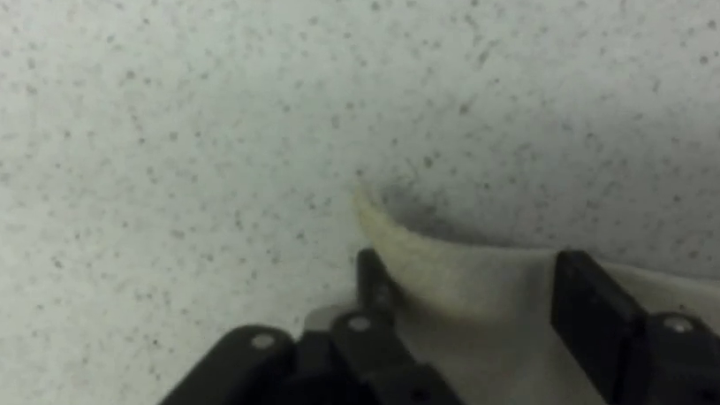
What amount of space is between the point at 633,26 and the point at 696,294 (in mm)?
70

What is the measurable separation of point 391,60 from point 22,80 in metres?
0.088

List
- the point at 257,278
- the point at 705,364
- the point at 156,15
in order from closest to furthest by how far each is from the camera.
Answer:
the point at 705,364 → the point at 156,15 → the point at 257,278

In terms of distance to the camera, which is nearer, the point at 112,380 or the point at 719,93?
the point at 719,93

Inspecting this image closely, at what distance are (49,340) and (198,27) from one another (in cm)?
9.5

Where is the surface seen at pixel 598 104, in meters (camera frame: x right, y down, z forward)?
(0.057, -0.024, 0.157)

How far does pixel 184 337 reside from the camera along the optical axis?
17.6 centimetres

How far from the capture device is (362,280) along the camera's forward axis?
15.0 centimetres

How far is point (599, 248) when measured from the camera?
169mm

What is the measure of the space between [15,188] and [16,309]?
35 mm

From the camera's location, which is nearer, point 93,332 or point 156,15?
point 156,15

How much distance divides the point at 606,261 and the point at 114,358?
13.5cm

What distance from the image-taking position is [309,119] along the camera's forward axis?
158 millimetres

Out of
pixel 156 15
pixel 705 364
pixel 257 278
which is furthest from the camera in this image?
pixel 257 278

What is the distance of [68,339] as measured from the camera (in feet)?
0.577

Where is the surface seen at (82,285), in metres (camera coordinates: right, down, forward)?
(-0.074, 0.022, 0.171)

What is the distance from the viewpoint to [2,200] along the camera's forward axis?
0.163 m

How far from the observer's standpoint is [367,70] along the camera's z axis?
0.505ft

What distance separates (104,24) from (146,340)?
8.3cm

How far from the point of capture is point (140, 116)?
157 mm

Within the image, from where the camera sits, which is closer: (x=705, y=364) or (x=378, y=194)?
(x=705, y=364)

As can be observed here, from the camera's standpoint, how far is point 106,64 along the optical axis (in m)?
0.153

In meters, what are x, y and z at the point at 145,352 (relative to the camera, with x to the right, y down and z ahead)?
(-0.059, 0.041, 0.178)
